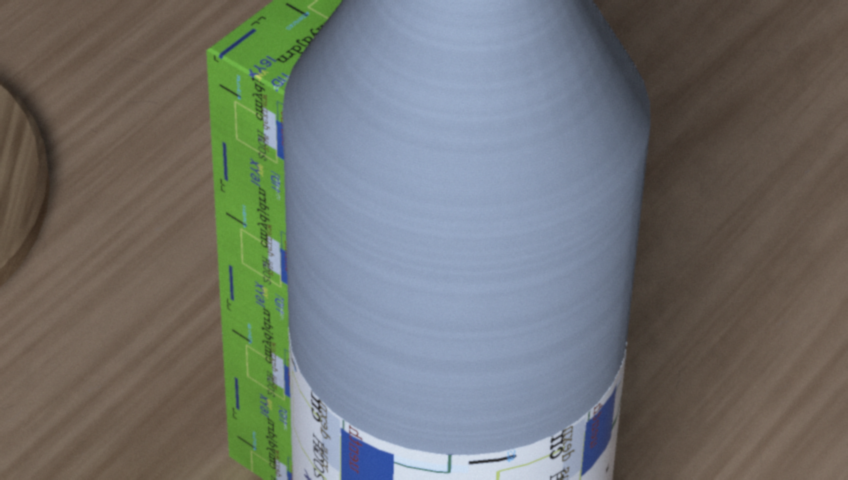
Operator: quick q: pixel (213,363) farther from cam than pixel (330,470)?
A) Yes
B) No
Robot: A
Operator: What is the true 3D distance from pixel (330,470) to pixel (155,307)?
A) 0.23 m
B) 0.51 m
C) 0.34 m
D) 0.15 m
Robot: A
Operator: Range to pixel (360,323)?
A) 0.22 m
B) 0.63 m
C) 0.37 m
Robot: B
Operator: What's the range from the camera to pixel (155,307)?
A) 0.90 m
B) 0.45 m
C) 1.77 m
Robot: A
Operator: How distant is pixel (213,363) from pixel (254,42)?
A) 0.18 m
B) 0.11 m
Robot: A
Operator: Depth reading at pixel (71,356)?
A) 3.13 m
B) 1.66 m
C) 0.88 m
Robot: C
